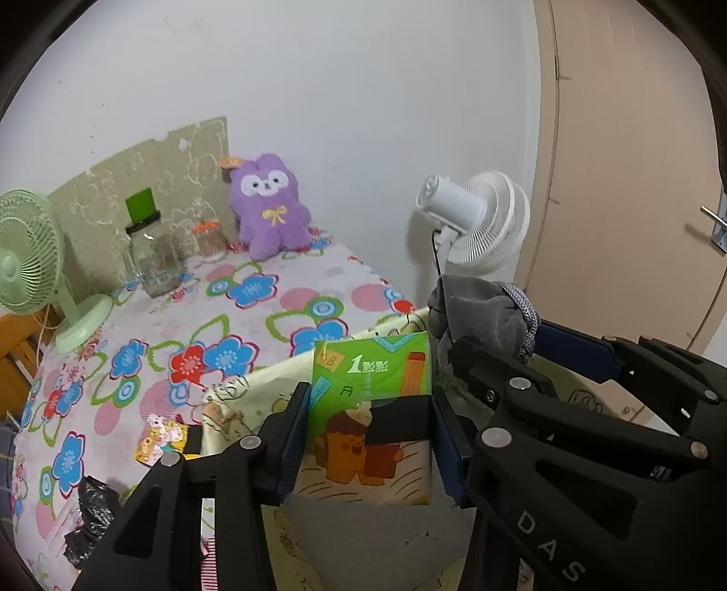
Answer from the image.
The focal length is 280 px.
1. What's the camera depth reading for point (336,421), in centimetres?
10 cm.
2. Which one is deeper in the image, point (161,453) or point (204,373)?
Point (204,373).
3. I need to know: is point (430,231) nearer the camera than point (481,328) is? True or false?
False.
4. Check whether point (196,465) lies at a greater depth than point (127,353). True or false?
False.
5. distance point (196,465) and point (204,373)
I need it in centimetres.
24 cm.
